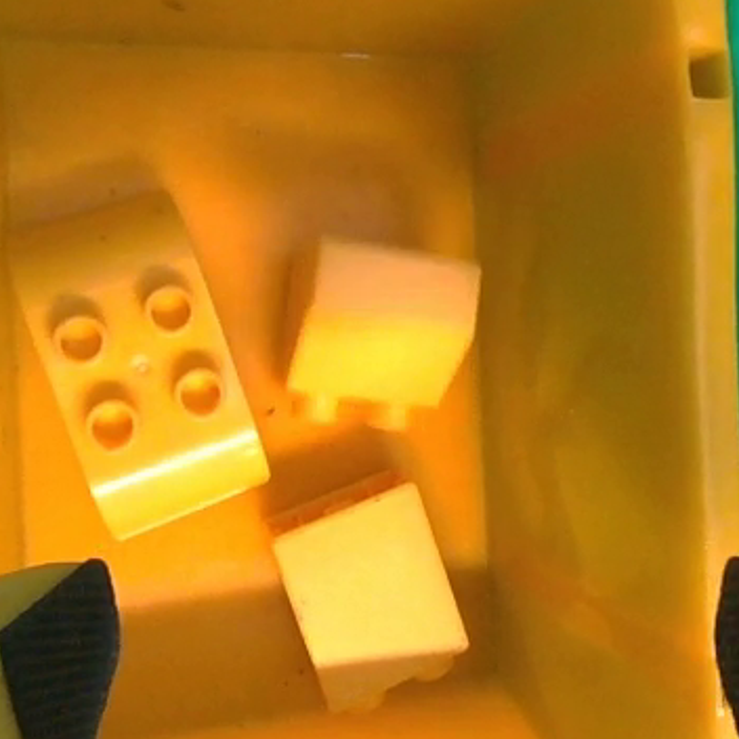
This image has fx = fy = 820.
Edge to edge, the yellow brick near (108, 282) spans 0.031 meters.
